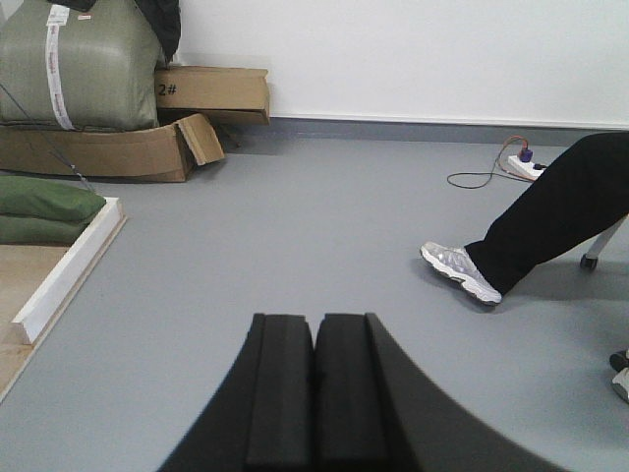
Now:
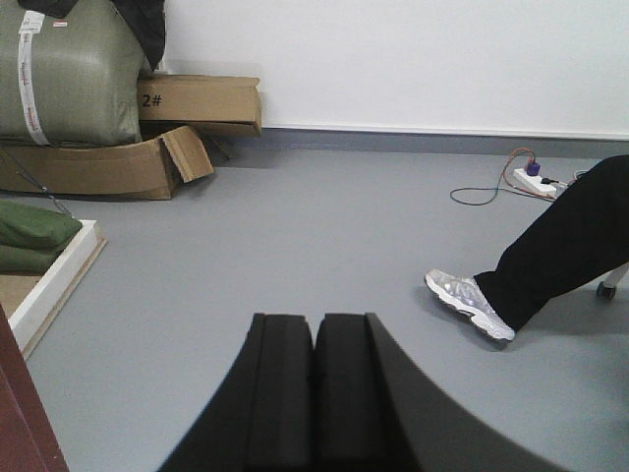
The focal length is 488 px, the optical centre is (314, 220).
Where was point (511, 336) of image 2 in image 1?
[498, 299]
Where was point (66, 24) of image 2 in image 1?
[90, 17]
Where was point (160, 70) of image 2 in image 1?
[174, 62]
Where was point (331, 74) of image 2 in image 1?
[335, 66]
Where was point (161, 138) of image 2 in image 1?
[177, 123]
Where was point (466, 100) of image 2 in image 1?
[463, 91]
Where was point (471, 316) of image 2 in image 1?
[461, 282]
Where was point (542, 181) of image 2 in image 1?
[534, 167]
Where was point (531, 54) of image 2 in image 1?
[524, 47]
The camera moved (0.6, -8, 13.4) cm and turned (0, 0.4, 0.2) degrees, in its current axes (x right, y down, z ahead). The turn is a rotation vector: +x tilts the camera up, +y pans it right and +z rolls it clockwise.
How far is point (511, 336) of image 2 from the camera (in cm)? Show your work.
Same point in image 1: (498, 299)
Lens distortion: small
Without the rotation = (498, 299) rotated by (0, -0.4, -0.2) degrees = (494, 298)
Parallax in y = 298 - 336 = -38 px
Pixels from centre = 298 - 220 = 78 px
Depth = (focal length * move down - pixels from centre * move ahead) / parallax = (488 * (-8) - 78 * 13.4) / (-38) = (-3904 - 1045.2) / (-38) = -4949.2 / (-38) = 130.2 cm
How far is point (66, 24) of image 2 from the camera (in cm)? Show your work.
Same point in image 1: (90, 17)
Lens distortion: small
Without the rotation = (90, 17) rotated by (0, -0.4, -0.2) degrees = (85, 17)
Parallax in x = 85 - 66 = 19 px
Pixels from centre = 85 - 314 = -229 px
Depth = (focal length * move right - pixels from centre * move ahead) / parallax = (488 * 0.6 - (-229) * 13.4) / 19 = (292.8 - (-3068.6)) / 19 = 3361.4 / 19 = 176.9 cm
